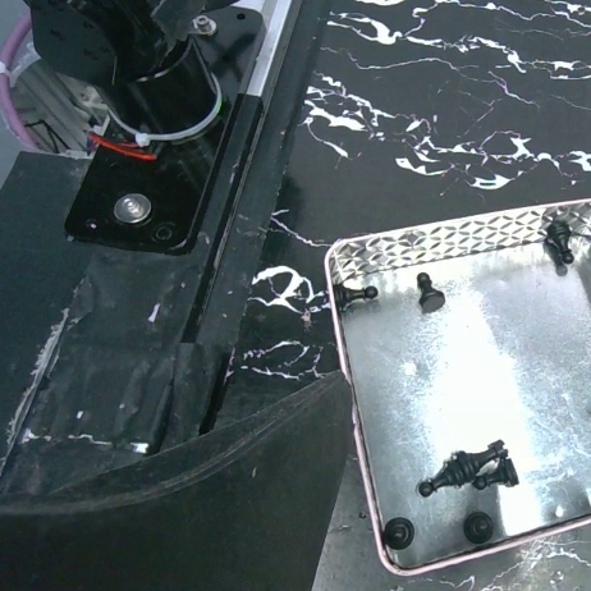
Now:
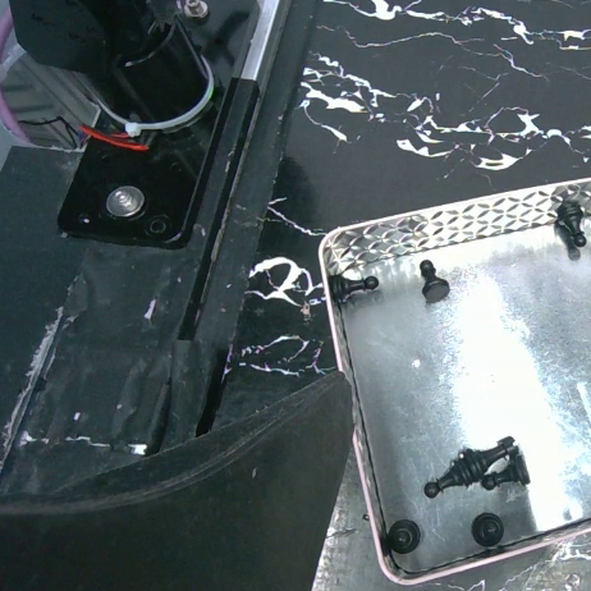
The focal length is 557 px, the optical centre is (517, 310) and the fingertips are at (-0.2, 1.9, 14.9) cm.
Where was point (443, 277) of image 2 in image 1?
[439, 288]
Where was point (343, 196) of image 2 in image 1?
[344, 209]
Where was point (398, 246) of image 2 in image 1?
[397, 258]
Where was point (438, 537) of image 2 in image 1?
[431, 535]
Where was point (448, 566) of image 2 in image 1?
[441, 561]
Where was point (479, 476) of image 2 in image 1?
[471, 477]
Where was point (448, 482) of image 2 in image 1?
[441, 482]
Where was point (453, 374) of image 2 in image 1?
[446, 380]
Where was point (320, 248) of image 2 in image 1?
[326, 258]
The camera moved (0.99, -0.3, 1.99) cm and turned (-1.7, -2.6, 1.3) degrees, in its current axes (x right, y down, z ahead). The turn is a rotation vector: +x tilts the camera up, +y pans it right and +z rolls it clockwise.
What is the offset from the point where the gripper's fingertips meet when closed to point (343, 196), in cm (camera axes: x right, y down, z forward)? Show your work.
Same point in image 1: (344, 209)
Lens distortion: small
Without the rotation = (344, 209) rotated by (1.7, 2.6, -1.3) degrees = (368, 197)
Parallax in x = 368 - 343 = 25 px
Pixels from centre = 368 - 517 = -149 px
Depth = (focal length * move right - pixels from centre * move ahead) / parallax = (557 * 0.99 - (-149) * 1.99) / 25 = (551.43 - (-296.51)) / 25 = 847.94 / 25 = 33.9 cm
Right of the camera = (x - centre x) * depth / focal length = (343 - 517) * 33.9 / 557 = -10.6 cm
Down from the camera = (y - centre y) * depth / focal length = (196 - 310) * 33.9 / 557 = -6.9 cm
Offset = (right, down, depth) - fingertips = (-10.6, -6.9, 33.9) - (-0.2, 1.9, 14.9) = (-10.4, -8.8, 19.0) cm
Is that point where the fingertips would close? no
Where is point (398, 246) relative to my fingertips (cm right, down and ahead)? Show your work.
Same point in image 1: (397, 258)
Lens distortion: small
Without the rotation = (397, 258) rotated by (1.7, 2.6, -1.3) degrees = (422, 244)
Parallax in x = 422 - 398 = 24 px
Pixels from centre = 422 - 517 = -95 px
Depth = (focal length * move right - pixels from centre * move ahead) / parallax = (557 * 0.99 - (-95) * 1.99) / 24 = (551.43 - (-189.05)) / 24 = 740.48 / 24 = 30.9 cm
Right of the camera = (x - centre x) * depth / focal length = (398 - 517) * 30.9 / 557 = -6.6 cm
Down from the camera = (y - centre y) * depth / focal length = (246 - 310) * 30.9 / 557 = -3.6 cm
Offset = (right, down, depth) - fingertips = (-6.6, -3.6, 30.9) - (-0.2, 1.9, 14.9) = (-6.4, -5.5, 16.0) cm
Is that point where the fingertips would close? no
